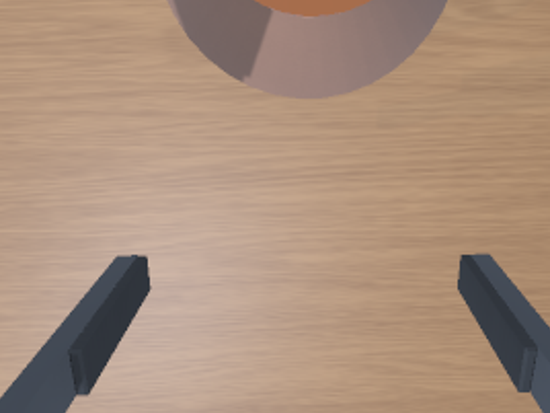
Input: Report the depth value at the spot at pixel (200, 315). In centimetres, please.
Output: About 26.6 centimetres.
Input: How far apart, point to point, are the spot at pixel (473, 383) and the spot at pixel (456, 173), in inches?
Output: They're about 4.9 inches apart.
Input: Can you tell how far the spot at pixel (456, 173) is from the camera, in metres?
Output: About 0.231 metres.
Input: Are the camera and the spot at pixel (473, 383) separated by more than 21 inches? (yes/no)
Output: no
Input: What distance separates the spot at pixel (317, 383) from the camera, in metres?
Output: Roughly 0.278 metres from the viewpoint.
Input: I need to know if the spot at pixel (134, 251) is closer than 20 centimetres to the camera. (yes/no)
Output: no
